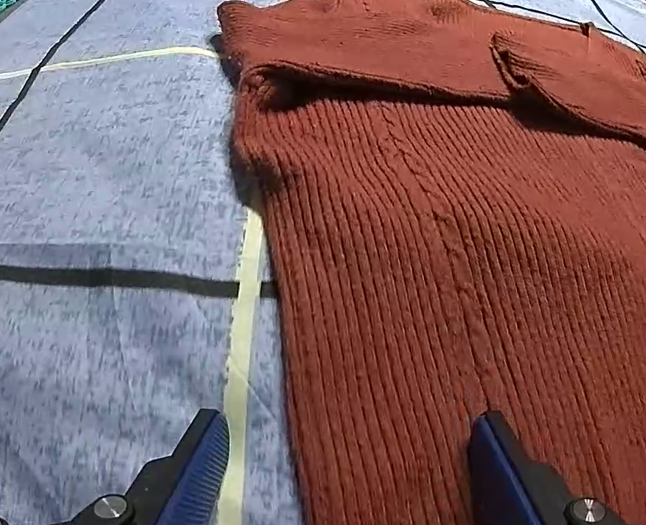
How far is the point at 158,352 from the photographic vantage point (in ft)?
0.417

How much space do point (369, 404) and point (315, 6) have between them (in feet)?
0.852

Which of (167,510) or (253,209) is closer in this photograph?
(167,510)

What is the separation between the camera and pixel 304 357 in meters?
0.122

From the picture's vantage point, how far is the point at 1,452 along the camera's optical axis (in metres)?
0.102

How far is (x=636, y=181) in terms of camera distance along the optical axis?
18.9cm

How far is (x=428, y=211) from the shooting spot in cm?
15.3

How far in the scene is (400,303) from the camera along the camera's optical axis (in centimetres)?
13.4

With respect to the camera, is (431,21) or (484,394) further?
(431,21)

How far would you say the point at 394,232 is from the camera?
5.74 inches

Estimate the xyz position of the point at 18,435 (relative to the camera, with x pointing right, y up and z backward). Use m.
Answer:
(-0.092, -0.049, -0.106)

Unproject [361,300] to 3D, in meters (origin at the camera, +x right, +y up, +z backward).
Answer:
(0.011, -0.011, -0.133)

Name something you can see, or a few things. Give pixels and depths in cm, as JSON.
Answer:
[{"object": "rust-brown ribbed sweater", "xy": [501, 234], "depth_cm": 14.7}, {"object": "blue checked tablecloth", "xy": [21, 204], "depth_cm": 16.1}]

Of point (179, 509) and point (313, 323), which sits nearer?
point (179, 509)

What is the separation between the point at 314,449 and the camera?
10.8cm

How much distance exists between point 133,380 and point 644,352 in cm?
16.7

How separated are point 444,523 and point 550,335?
0.069 metres

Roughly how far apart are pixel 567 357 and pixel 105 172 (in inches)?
7.45
